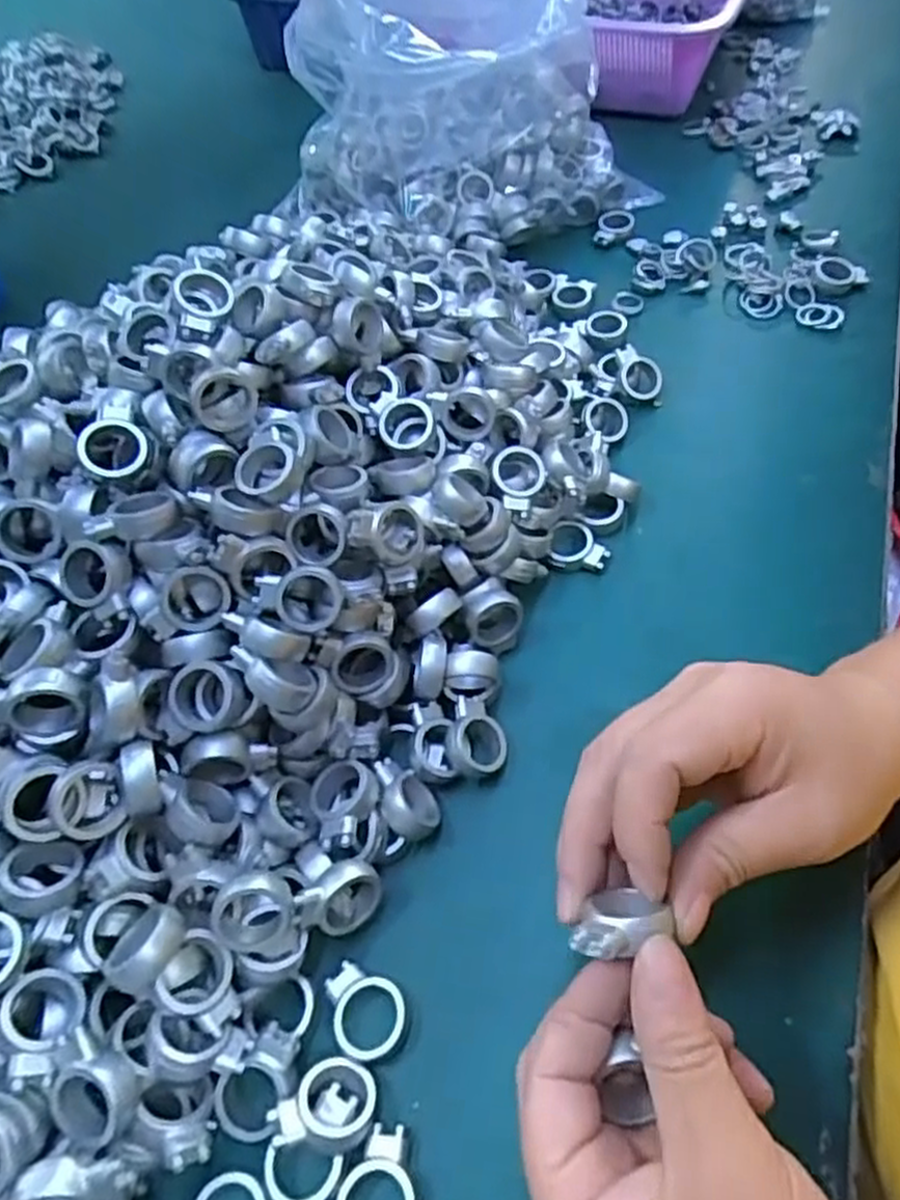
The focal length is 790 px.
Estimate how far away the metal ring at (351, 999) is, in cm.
28.3
